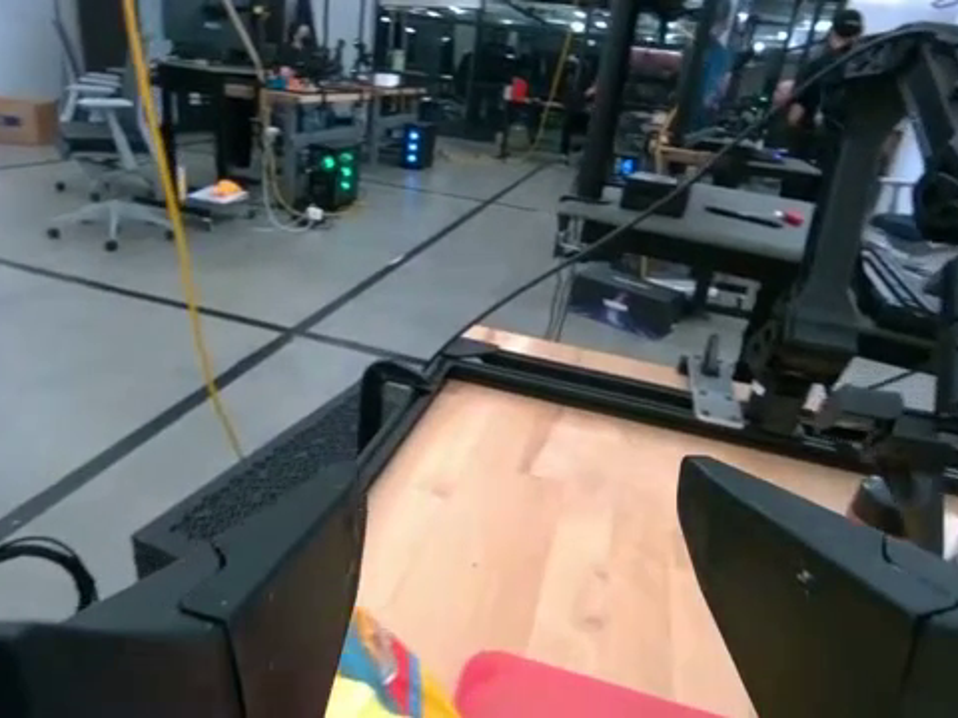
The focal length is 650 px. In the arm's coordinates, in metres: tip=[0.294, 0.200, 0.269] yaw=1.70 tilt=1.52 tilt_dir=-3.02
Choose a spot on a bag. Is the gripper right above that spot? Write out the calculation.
Bag: at (384, 669)
Where the gripper would land: below the picture
Error right in the picture ≈ -0.026 m
Error up in the picture ≈ 0.076 m
Picture right, in the arm's axes = (cos(yaw), sin(yaw)) = (cos(1.70), sin(1.70)) = (-0.129, 0.992)
Picture up, in the arm's axes = (-sin(yaw), cos(yaw)) = (-0.992, -0.129)
Move = error right · picture right + error up · picture up = -0.026 · (-0.129, 0.992) + 0.076 · (-0.992, -0.129) = (-0.072, -0.036) m
Goal = tip + move = (0.294, 0.200) + (-0.072, -0.036) = (0.222, 0.164) m
Length of the move = √((-0.072)² + (-0.036)²) = 0.080 m
Lined up (within 0.02 m)? 0.080 ≥ 0.02, so no
